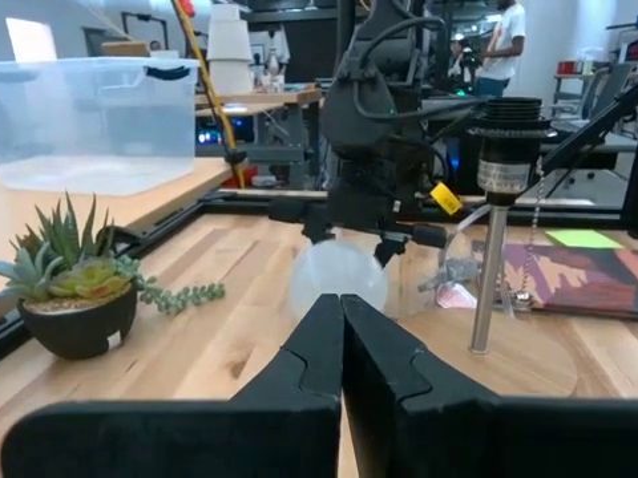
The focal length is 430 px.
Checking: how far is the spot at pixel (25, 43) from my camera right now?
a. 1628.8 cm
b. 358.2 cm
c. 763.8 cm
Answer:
b. 358.2 cm
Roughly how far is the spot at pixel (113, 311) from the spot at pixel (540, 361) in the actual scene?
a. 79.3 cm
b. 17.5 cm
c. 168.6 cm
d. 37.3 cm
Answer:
d. 37.3 cm
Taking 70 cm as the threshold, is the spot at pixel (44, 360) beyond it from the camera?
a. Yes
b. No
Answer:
b. No
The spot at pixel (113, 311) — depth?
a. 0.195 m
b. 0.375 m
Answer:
b. 0.375 m
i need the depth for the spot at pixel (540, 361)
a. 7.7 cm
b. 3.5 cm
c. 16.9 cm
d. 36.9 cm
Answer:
d. 36.9 cm
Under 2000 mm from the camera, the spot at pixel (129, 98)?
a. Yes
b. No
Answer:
a. Yes
